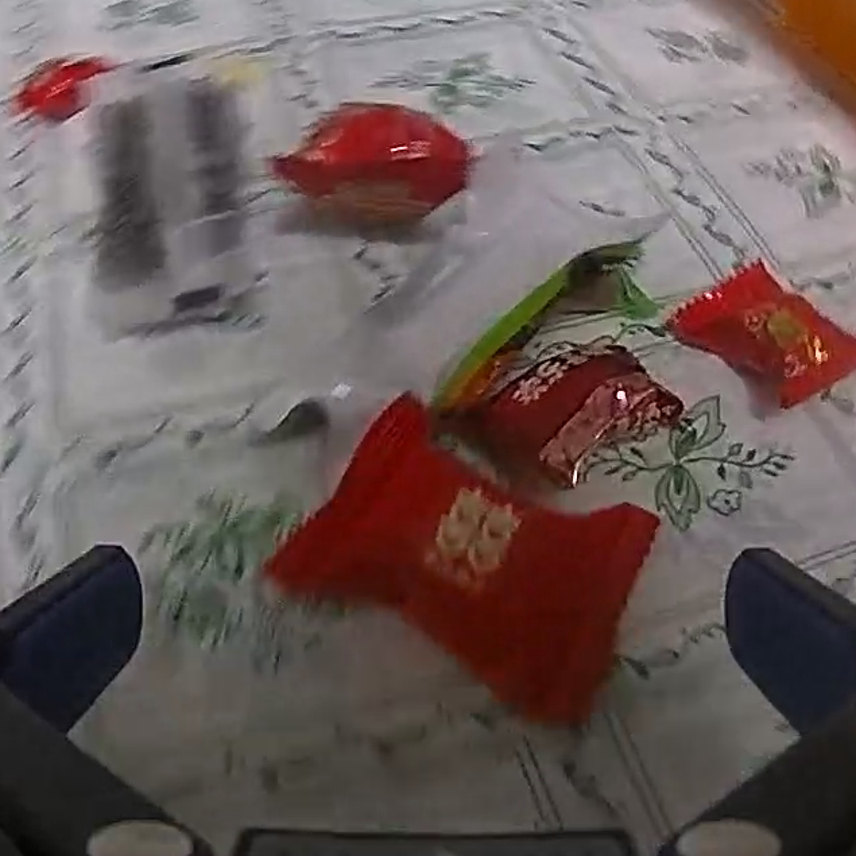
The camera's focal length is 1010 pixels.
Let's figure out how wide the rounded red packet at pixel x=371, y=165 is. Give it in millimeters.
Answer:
40 mm
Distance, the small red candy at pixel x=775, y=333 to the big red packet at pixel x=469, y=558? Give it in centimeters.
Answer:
10.3 cm
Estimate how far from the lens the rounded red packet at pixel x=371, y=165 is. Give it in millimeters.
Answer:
262 mm
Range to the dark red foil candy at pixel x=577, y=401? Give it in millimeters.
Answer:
228 mm
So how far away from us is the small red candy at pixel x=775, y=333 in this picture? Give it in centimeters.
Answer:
23.9 cm
